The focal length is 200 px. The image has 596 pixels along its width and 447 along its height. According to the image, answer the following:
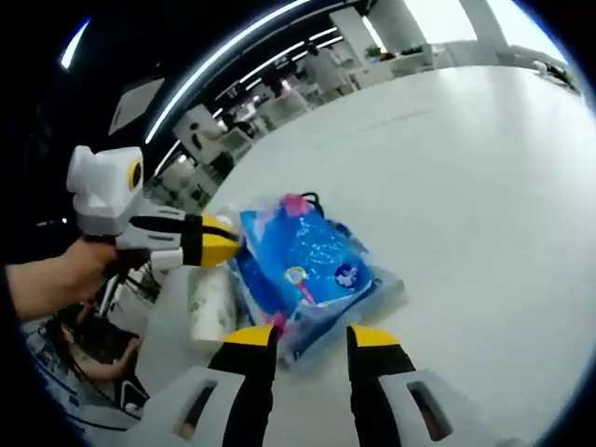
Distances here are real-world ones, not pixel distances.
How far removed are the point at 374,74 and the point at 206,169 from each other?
137.02 inches

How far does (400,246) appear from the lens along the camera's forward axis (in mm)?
164

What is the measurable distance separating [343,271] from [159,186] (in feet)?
18.352

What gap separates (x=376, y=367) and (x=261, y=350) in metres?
0.049

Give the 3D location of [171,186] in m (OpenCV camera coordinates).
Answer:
(-3.482, -1.159, 4.067)

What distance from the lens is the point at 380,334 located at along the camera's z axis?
0.086 m

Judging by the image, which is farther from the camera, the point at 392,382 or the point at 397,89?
the point at 397,89

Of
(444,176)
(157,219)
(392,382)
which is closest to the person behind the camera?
(392,382)

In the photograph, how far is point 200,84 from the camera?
3.048m

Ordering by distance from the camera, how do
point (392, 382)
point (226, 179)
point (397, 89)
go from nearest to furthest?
point (392, 382), point (397, 89), point (226, 179)

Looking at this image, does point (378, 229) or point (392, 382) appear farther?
point (378, 229)

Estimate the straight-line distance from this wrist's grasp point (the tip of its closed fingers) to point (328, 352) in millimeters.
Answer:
41

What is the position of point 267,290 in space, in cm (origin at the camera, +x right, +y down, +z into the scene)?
(-3.5, 5.1, 16.6)

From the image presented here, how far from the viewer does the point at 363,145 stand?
1.064 ft

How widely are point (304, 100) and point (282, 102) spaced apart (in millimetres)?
278

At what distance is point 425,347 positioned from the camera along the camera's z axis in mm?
100

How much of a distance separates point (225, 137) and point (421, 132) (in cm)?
279.3

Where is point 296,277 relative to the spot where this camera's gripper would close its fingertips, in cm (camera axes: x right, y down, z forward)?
(-2.0, -2.0, 2.2)

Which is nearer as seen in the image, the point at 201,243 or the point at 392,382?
the point at 392,382

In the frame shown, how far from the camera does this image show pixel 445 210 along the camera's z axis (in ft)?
0.517

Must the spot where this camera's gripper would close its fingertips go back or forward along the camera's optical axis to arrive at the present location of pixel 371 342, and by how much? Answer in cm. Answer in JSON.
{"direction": "back", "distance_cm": 4.6}

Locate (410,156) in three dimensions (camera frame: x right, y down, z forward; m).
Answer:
(0.145, -0.106, 0.238)

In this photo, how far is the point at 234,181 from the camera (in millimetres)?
644

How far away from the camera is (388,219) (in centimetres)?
19.2

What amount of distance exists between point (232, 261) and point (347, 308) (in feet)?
0.465

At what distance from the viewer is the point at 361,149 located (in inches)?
12.52

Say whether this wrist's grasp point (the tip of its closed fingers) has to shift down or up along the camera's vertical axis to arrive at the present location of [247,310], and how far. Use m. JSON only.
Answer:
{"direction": "down", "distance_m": 0.020}
